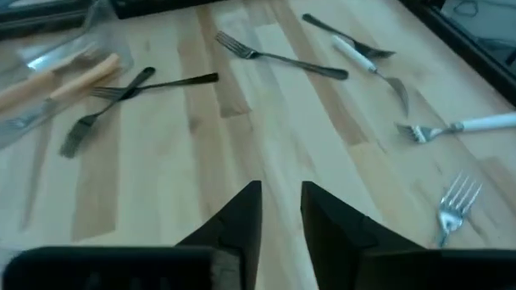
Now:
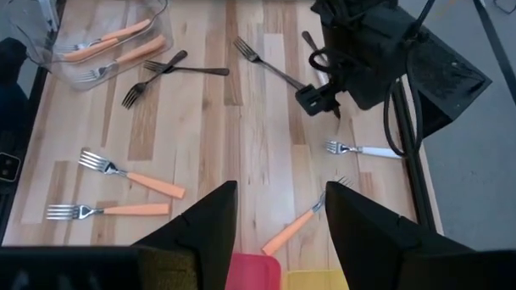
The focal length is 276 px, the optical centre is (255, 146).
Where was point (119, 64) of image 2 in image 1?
[56, 102]
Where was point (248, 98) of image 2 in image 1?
[257, 101]
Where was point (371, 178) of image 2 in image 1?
[502, 165]
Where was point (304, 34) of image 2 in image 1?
[305, 17]
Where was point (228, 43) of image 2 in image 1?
[209, 47]
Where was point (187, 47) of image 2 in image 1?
[154, 62]
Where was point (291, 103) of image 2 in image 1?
[321, 92]
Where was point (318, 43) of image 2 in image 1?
[327, 22]
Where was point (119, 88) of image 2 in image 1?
[57, 133]
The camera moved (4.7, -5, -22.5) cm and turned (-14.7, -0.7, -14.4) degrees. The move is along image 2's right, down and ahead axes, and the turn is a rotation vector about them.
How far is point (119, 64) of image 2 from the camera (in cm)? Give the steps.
In image 1: (56, 102)
Lens distortion: small
With the camera's turn undone = (56, 102) rotated by (14.7, 0.7, 14.4) degrees = (69, -29)
Parallax in y = -29 - 64 = -93 px
Pixels from centre = -29 - 146 = -175 px
Depth = (focal length * move down - pixels from centre * move ahead) / parallax = (276 * (-5) - (-175) * (-22.5)) / (-93) = (-1380 - 3937.5) / (-93) = -5317.5 / (-93) = 57.2 cm
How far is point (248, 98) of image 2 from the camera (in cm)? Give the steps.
In image 1: (257, 101)
Lens distortion: small
With the camera's turn undone = (257, 101) rotated by (14.7, 0.7, 14.4) degrees = (282, 27)
Parallax in y = 27 - 98 = -71 px
Pixels from centre = 27 - 146 = -119 px
Depth = (focal length * move down - pixels from centre * move ahead) / parallax = (276 * (-5) - (-119) * (-22.5)) / (-71) = (-1380 - 2677.5) / (-71) = -4057.5 / (-71) = 57.1 cm
